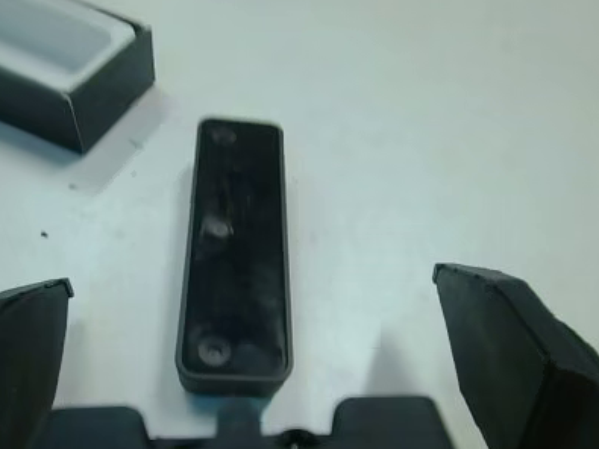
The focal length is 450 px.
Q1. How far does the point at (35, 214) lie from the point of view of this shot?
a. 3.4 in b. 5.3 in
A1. b

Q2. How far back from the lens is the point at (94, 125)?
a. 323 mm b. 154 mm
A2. b

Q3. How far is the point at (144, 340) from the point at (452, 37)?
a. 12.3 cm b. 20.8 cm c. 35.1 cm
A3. b

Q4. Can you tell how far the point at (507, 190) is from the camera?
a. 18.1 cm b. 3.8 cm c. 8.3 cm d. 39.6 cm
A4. a

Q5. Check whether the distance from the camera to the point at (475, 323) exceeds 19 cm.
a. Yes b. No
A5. b

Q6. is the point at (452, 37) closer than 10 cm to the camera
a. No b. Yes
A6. a

